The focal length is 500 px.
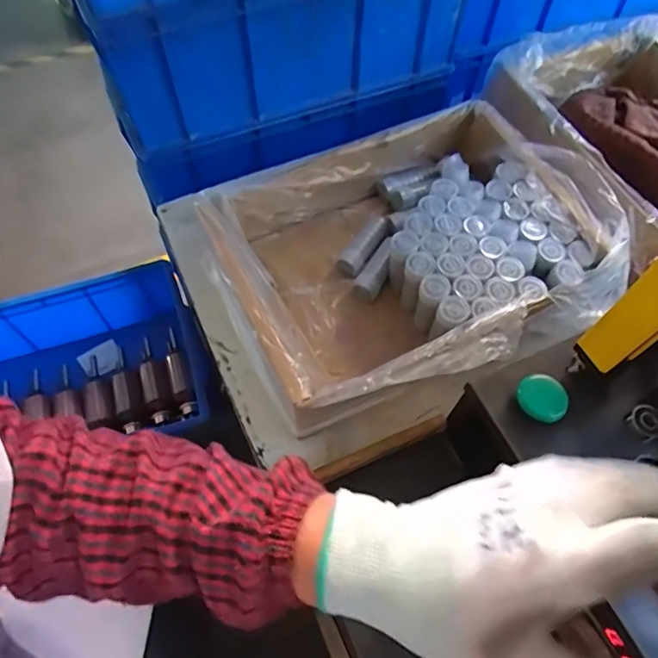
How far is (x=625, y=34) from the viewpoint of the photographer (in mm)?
620

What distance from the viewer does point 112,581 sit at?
0.870 feet

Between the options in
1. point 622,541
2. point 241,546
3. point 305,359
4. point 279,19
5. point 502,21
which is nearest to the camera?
point 622,541

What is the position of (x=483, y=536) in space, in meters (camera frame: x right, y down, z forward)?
(0.071, 0.095, 0.227)

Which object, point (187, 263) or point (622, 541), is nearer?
point (622, 541)

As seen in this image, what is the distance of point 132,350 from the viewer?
40.56 inches

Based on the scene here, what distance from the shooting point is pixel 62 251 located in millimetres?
1537

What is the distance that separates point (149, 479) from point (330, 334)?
0.981ft

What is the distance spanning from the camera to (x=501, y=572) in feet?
0.698

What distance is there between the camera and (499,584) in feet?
0.695

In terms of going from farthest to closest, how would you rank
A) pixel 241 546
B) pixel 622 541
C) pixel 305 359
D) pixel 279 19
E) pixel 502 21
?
pixel 502 21, pixel 279 19, pixel 305 359, pixel 241 546, pixel 622 541

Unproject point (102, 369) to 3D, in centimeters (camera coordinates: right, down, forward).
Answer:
(-46.8, 8.3, 102.1)

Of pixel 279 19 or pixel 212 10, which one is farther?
pixel 279 19

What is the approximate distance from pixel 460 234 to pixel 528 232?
0.073 m

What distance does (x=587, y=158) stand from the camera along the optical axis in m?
0.515

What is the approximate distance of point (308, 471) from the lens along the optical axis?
0.997ft

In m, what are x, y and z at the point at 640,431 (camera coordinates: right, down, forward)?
(0.240, 0.079, 0.382)

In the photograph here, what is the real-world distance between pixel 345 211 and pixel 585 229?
0.890 ft

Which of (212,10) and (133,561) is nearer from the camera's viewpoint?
(133,561)

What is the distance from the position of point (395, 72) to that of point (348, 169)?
0.218 meters

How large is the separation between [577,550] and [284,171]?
44.9 centimetres

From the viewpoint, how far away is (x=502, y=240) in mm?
517

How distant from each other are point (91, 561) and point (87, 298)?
0.764 m
